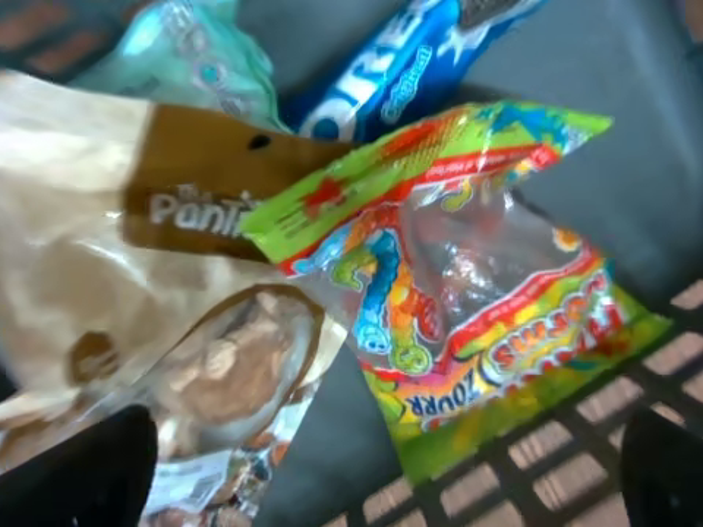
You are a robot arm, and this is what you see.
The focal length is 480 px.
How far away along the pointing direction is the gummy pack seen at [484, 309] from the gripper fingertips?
approximately 0.101 m
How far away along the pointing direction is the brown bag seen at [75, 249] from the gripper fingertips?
approximately 0.062 m
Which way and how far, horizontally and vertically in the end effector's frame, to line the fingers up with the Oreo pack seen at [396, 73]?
right by 0.005 m and up by 0.058 m
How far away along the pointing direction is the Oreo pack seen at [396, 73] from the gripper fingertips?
approximately 0.124 m
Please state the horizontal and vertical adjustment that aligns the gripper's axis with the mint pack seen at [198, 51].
left by 0.064 m and up by 0.066 m
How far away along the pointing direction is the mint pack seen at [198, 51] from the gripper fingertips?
approximately 0.111 m
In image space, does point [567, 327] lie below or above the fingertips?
above
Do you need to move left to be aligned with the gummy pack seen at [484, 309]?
nope
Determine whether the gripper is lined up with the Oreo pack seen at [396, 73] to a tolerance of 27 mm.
nope
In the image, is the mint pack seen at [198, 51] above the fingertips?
yep
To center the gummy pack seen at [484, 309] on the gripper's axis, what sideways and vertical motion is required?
right by 0.043 m and down by 0.033 m
